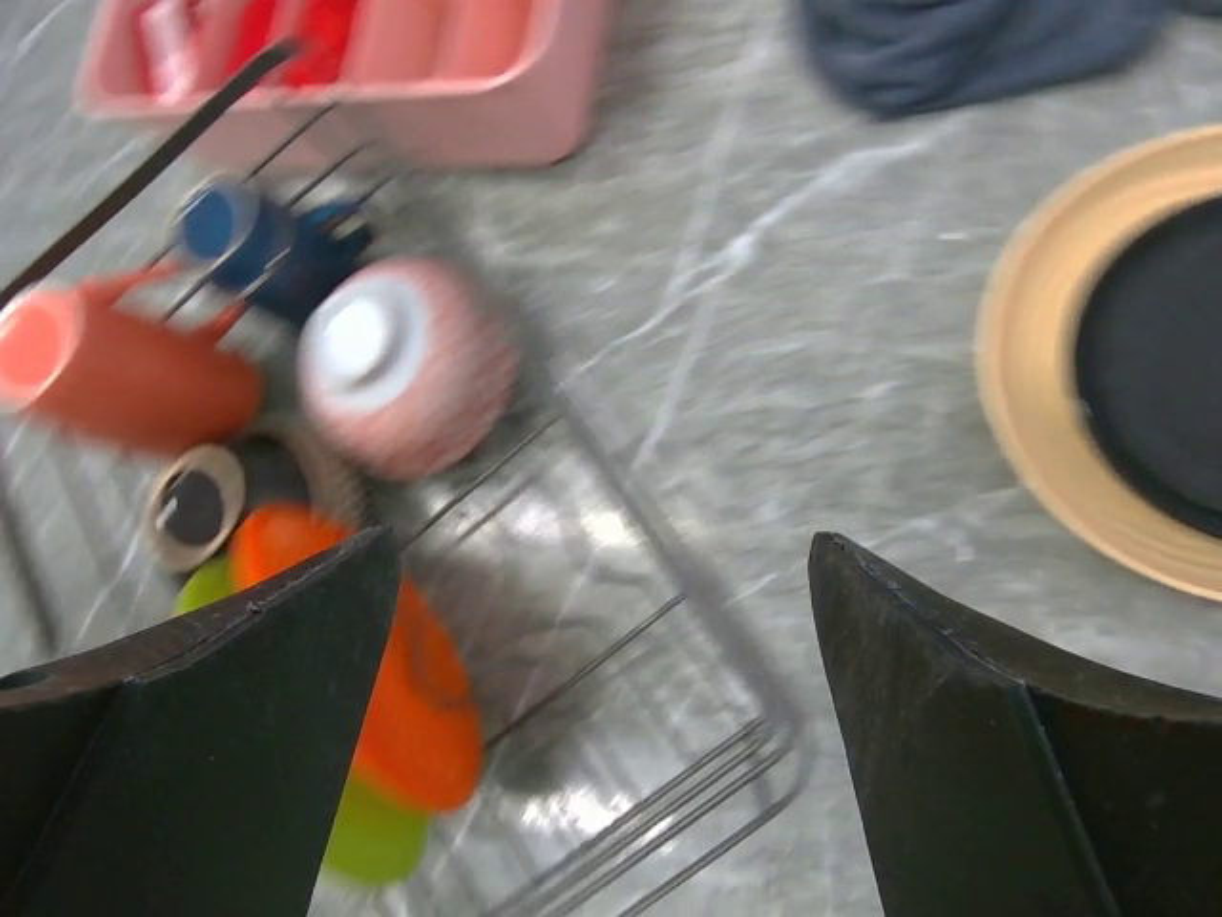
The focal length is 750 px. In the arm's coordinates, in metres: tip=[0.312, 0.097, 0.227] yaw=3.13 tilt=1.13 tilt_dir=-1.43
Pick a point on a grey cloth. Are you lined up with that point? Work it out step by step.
Grey cloth: pixel (892, 56)
Where the gripper would land if lowered straight down: (763, 599)
Error right in the picture ~ 0.079 m
Error up in the picture ~ 0.260 m
Picture right, in the arm's axes = (cos(yaw), sin(yaw)) = (cos(3.13), sin(3.13)) = (-1.000, 0.012)
Picture up, in the arm's axes = (-sin(yaw), cos(yaw)) = (-0.012, -1.000)
Move = error right * picture right + error up * picture up = 0.079 * (-1.000, 0.012) + 0.260 * (-0.012, -1.000) = (-0.082, -0.259) m
Goal = tip + move = (0.312, 0.097) + (-0.082, -0.259) = (0.230, -0.162) m
Distance to move = sqrt((-0.082)**2 + (-0.259)**2) = 0.272 m
Lined up (within 0.02 m)? 0.272 >= 0.02, so no
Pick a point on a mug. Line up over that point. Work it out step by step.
Mug: pixel (138, 383)
Where the gripper would land if lowered straight down: (763, 599)
Error right in the picture ~ -0.286 m
Error up in the picture ~ 0.103 m
Picture right, in the arm's axes = (cos(yaw), sin(yaw)) = (cos(3.13), sin(3.13)) = (-1.000, 0.012)
Picture up, in the arm's axes = (-sin(yaw), cos(yaw)) = (-0.012, -1.000)
Move = error right * picture right + error up * picture up = -0.286 * (-1.000, 0.012) + 0.103 * (-0.012, -1.000) = (0.285, -0.106) m
Goal = tip + move = (0.312, 0.097) + (0.285, -0.106) = (0.597, -0.009) m
Distance to move = sqrt(0.285**2 + (-0.106)**2) = 0.304 m
Lined up before the move (within 0.02 m)? 0.304 >= 0.02, so no
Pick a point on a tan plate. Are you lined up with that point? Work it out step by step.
Tan plate: pixel (1045, 276)
Where the gripper would land if lowered straight down: (763, 599)
Error right in the picture ~ 0.133 m
Error up in the picture ~ 0.138 m
Picture right, in the arm's axes = (cos(yaw), sin(yaw)) = (cos(3.13), sin(3.13)) = (-1.000, 0.012)
Picture up, in the arm's axes = (-sin(yaw), cos(yaw)) = (-0.012, -1.000)
Move = error right * picture right + error up * picture up = 0.133 * (-1.000, 0.012) + 0.138 * (-0.012, -1.000) = (-0.135, -0.136) m
Goal = tip + move = (0.312, 0.097) + (-0.135, -0.136) = (0.177, -0.039) m
Distance to move = sqrt((-0.135)**2 + (-0.136)**2) = 0.192 m
Lined up (within 0.02 m)? 0.192 >= 0.02, so no
